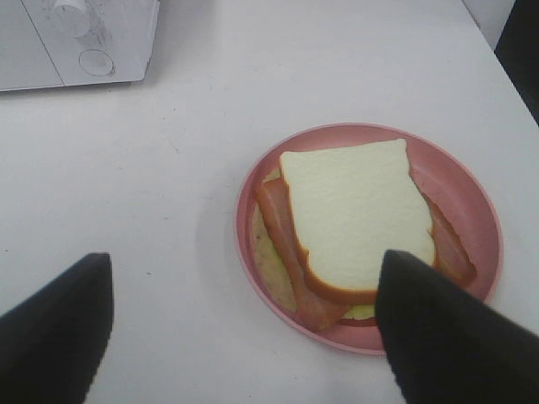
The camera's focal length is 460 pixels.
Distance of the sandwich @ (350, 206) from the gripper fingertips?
25.3 cm
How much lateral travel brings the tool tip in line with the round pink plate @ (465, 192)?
19.1 cm right
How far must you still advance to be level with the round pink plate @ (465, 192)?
25.0 cm
